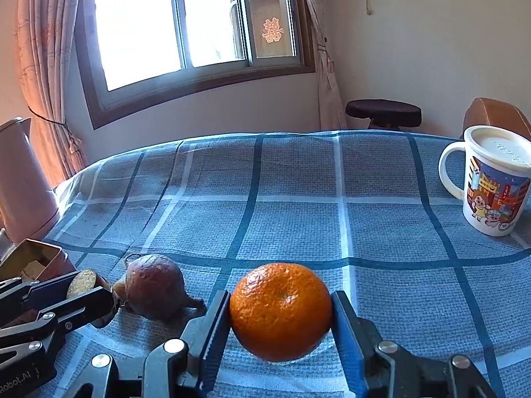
Question: Would a robot that picked up the orange mandarin and carried it to the lidded cartoon mug need to move it farther from the camera or closer to the camera?
A. closer
B. farther
Answer: B.

Question: Which way in the image, up or down, should the robot move the lidded cartoon mug to put it at the orange mandarin?
A. down
B. up
Answer: A.

Question: What horizontal direction, left or right, takes the lidded cartoon mug to the orange mandarin in this picture?
A. left
B. right
Answer: A.

Question: Is the orange mandarin narrow enough for a 10 cm grip?
A. Yes
B. No
Answer: A.

